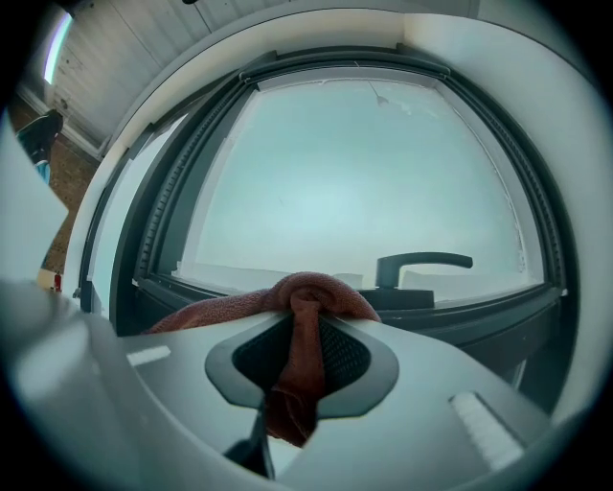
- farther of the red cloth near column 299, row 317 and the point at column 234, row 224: point at column 234, row 224
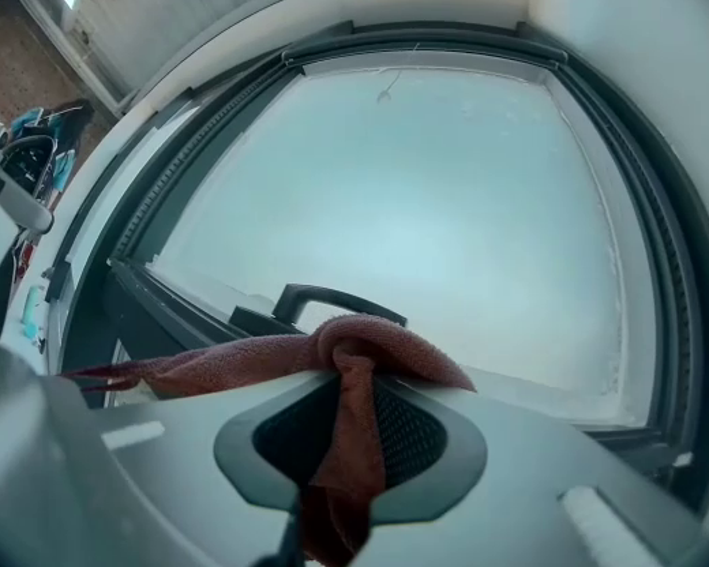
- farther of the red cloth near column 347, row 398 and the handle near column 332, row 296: handle
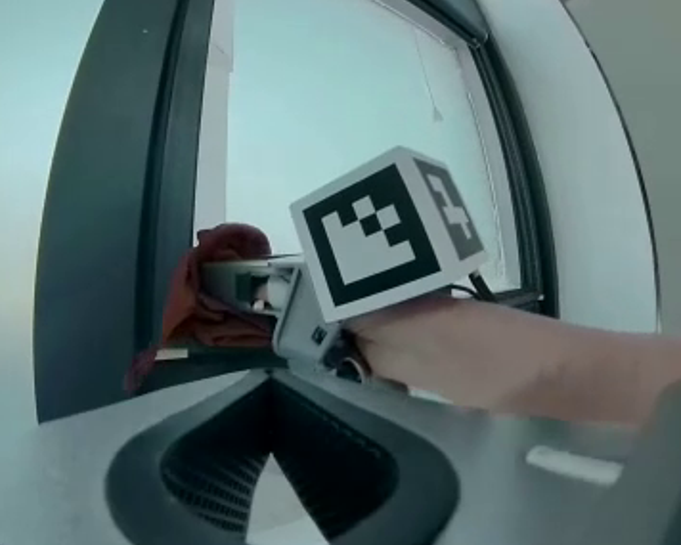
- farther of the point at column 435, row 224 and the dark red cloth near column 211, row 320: dark red cloth near column 211, row 320
